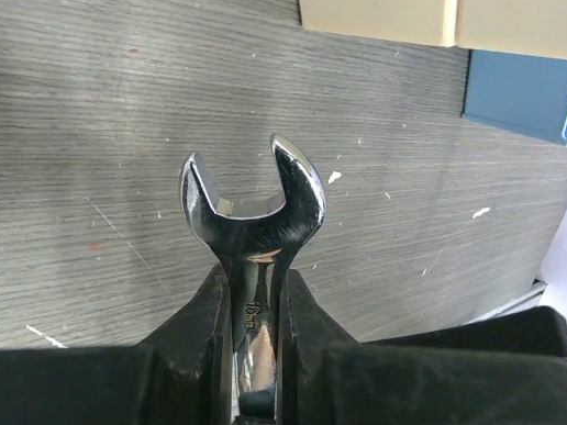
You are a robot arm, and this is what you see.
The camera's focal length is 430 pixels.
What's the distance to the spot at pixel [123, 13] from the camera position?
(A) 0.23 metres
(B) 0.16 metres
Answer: (B) 0.16 metres
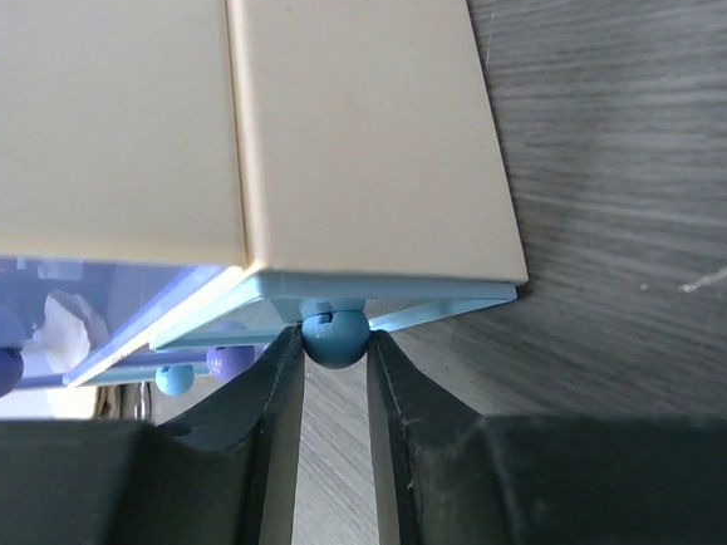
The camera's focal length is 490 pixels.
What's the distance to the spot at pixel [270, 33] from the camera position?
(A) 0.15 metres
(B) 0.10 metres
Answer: (B) 0.10 metres
